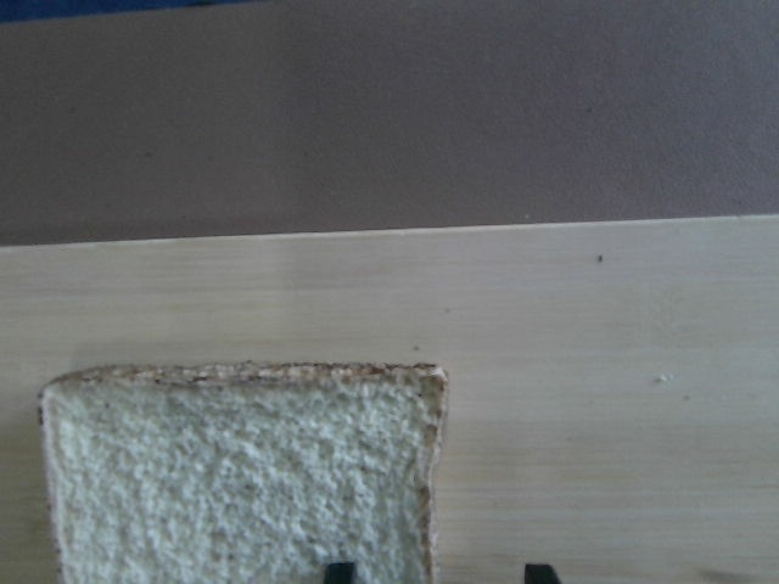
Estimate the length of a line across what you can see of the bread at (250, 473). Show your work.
Actual size ≈ 11.0 cm
Opposite edges: (48, 473), (431, 473)
Size in pixels = 431 − 48 = 383 px
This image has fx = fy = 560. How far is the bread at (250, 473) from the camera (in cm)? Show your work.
Depth = focal length × actual size ÷ size in pixels = 560 × 11.0 ÷ 383 = 16.1 cm
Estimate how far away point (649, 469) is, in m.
0.156
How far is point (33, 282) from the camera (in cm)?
17.0
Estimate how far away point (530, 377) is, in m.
0.158
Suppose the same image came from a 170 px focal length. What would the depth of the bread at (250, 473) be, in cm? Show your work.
Depth = focal length × actual size ÷ size in pixels = 170 × 11.0 ÷ 383 = 4.9 cm
